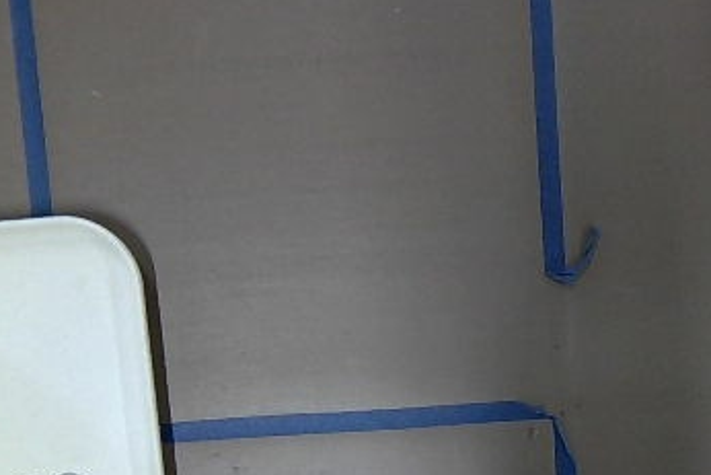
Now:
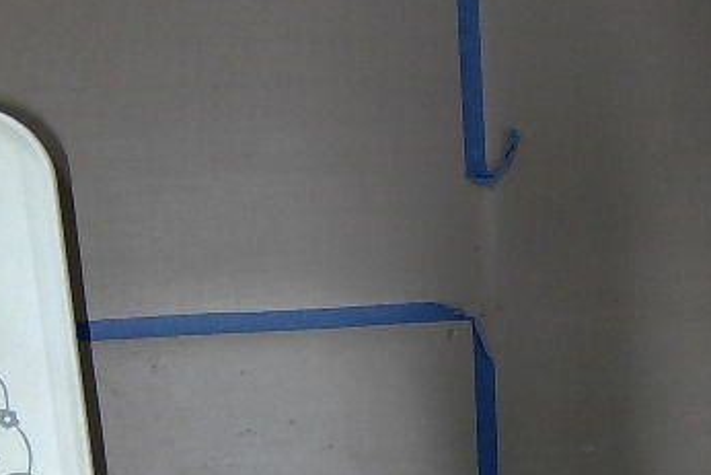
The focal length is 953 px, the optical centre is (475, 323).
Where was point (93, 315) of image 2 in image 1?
[177, 417]
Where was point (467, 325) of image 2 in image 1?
[548, 424]
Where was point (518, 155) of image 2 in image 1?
[598, 253]
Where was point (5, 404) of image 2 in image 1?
out of view
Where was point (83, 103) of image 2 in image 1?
[169, 210]
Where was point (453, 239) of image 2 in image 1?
[533, 337]
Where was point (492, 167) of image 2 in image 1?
[571, 266]
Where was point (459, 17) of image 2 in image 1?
[537, 118]
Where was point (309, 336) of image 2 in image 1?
[389, 436]
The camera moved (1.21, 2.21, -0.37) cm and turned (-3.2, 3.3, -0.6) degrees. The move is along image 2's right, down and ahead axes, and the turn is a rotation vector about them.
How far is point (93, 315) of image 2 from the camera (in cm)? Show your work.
In image 1: (177, 417)
Lens distortion: small
With the camera's turn undone = (177, 417) rotated by (3.2, -3.3, 0.6) degrees = (116, 361)
Parallax in y = 361 - 315 = 46 px
Pixels from centre = 361 - 323 = 38 px
Depth = (focal length × move down - pixels from centre × move ahead) / parallax = (953 × 2.21 - 38 × (-0.37)) / 46 = (2106.13 - (-14.06)) / 46 = 2120.19 / 46 = 46.1 cm
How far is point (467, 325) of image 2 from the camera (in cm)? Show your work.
In image 1: (548, 424)
Lens distortion: small
With the camera's turn undone = (548, 424) rotated by (3.2, -3.3, 0.6) degrees = (492, 371)
Parallax in y = 371 - 325 = 46 px
Pixels from centre = 371 - 323 = 48 px
Depth = (focal length × move down - pixels from centre × move ahead) / parallax = (953 × 2.21 - 48 × (-0.37)) / 46 = (2106.13 - (-17.76)) / 46 = 2123.89 / 46 = 46.2 cm
